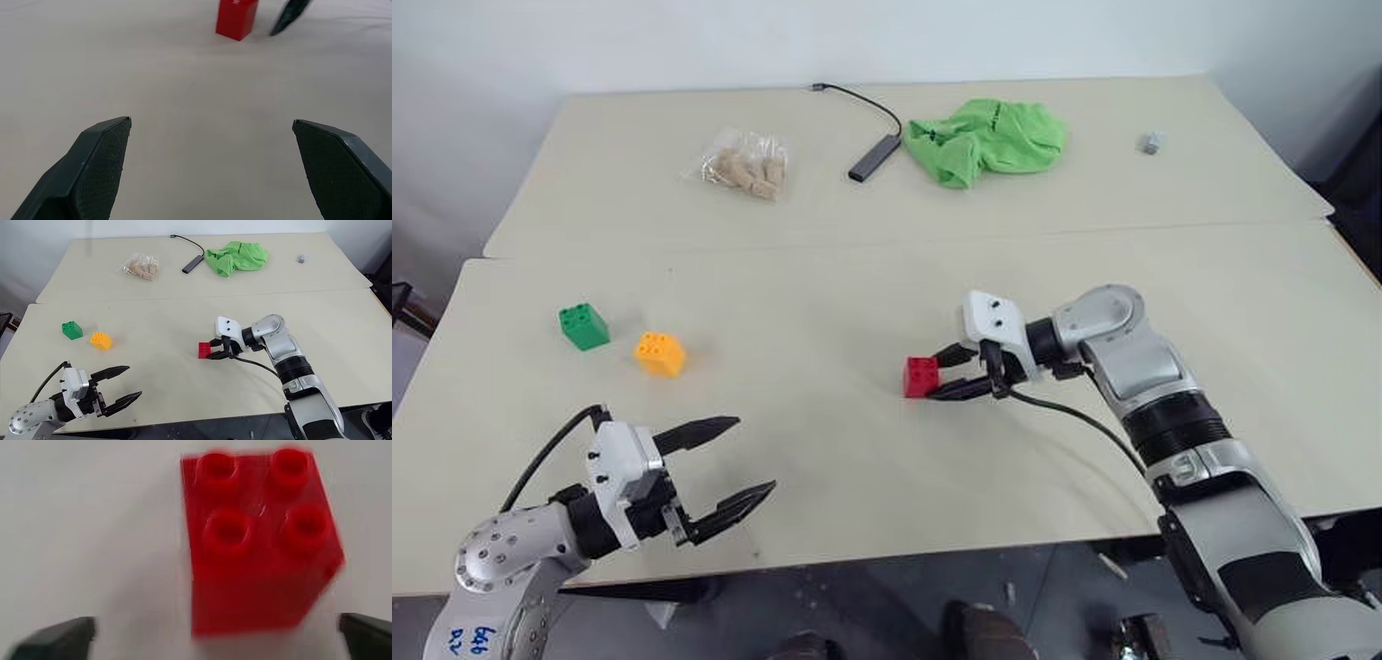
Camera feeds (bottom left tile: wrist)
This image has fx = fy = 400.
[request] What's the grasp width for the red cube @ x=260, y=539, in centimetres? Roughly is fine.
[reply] About 3 centimetres.
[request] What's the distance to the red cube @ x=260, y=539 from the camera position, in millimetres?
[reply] About 89 millimetres.
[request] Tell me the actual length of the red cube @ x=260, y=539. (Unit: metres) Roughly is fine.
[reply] About 0.05 metres.
